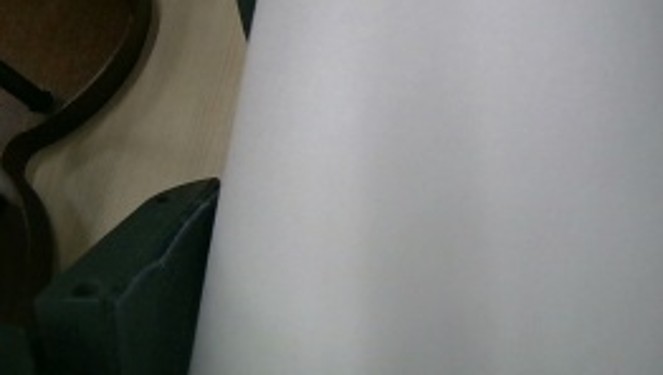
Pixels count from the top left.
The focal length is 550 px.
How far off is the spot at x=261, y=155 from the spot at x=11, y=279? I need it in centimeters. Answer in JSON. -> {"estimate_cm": 13.4}
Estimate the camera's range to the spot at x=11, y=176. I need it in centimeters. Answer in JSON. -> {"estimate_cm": 18.5}
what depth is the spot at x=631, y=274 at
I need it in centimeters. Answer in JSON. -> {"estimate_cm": 5.5}
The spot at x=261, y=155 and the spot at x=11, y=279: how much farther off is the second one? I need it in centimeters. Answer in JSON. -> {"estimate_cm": 10.1}
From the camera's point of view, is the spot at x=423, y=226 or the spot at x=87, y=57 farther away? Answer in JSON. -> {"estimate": "spot at x=87, y=57"}
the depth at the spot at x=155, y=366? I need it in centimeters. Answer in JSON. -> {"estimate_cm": 7.1}
